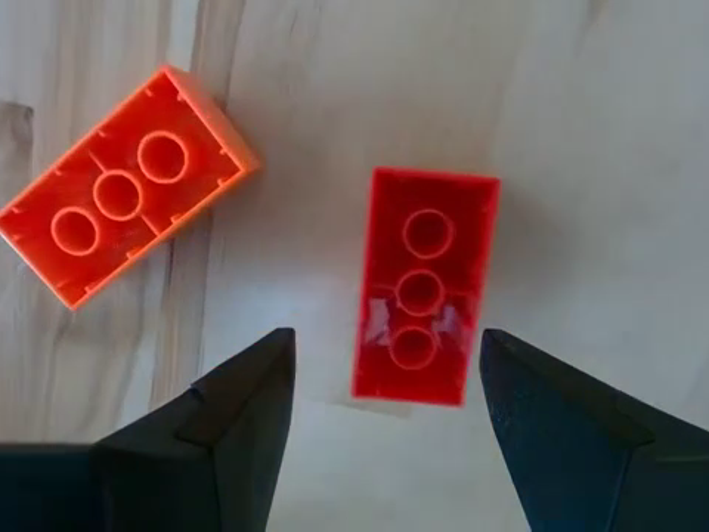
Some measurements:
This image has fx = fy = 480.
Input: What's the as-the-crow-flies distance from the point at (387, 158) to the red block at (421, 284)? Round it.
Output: approx. 4 centimeters
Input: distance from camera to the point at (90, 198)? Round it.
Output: approx. 13 centimeters
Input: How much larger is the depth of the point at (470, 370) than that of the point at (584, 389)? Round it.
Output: approx. 8 centimeters
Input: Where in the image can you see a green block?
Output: green block not visible
